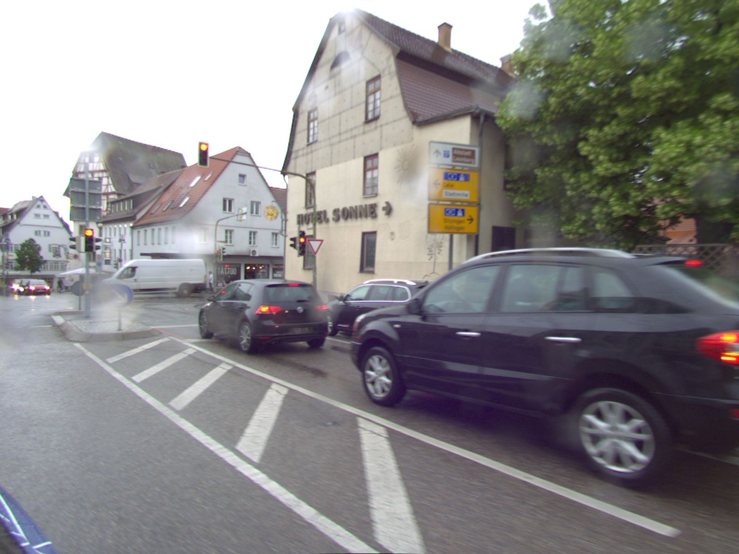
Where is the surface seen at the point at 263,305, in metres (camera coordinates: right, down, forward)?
(-2.01, 0.52, 8.71)

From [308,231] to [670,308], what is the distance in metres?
20.6

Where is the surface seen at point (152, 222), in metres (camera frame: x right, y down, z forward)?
(-19.36, -4.77, 41.16)

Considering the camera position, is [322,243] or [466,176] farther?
[322,243]

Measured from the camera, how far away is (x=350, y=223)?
1980 cm

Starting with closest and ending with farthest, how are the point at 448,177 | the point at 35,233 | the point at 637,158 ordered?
the point at 637,158 < the point at 448,177 < the point at 35,233

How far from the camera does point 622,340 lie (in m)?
3.21

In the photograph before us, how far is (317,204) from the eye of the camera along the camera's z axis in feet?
72.3

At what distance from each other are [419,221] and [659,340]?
1347cm

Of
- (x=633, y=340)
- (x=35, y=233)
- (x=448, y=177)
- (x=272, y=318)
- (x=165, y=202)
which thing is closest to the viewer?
(x=633, y=340)

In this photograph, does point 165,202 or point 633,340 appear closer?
point 633,340

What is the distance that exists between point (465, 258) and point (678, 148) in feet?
21.5

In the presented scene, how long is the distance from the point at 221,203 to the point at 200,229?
2748 millimetres

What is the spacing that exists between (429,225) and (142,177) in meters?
64.1

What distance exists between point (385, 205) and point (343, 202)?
10.5ft

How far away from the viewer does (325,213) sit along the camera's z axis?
21365mm

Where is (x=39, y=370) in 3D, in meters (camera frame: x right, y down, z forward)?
(-5.28, 1.45, 7.38)

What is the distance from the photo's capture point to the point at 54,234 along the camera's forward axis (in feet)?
259

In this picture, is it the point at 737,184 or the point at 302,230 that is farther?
the point at 302,230

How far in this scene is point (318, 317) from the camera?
9.10 m

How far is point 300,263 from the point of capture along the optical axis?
2349cm

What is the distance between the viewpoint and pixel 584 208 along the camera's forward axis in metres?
11.8

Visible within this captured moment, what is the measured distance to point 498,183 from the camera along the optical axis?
1516cm
